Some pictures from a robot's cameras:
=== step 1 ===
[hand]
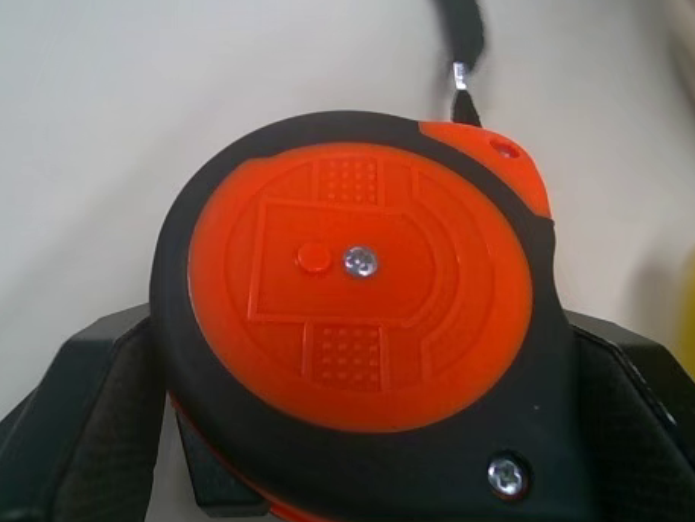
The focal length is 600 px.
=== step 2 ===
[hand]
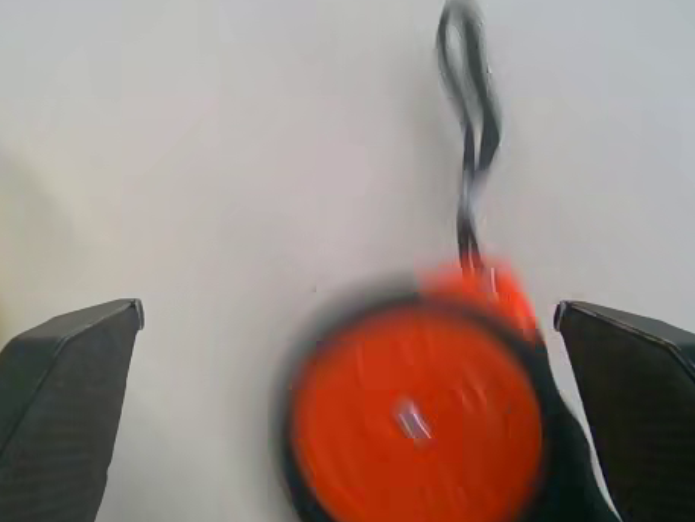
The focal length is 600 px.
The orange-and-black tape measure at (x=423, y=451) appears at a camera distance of 10 cm.
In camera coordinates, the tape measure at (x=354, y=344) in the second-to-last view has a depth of 7 cm.
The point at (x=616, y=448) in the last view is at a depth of 9 cm.
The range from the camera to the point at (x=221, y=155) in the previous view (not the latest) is 9 cm.
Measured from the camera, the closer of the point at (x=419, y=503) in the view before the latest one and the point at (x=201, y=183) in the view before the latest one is the point at (x=419, y=503) in the view before the latest one.
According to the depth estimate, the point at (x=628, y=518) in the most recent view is 8 cm from the camera.
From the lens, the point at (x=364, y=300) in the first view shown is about 8 cm away.
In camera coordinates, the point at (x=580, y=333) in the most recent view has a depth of 10 cm.
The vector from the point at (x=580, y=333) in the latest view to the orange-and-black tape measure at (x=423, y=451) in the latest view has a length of 3 cm.
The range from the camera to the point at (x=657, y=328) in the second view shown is 8 cm.
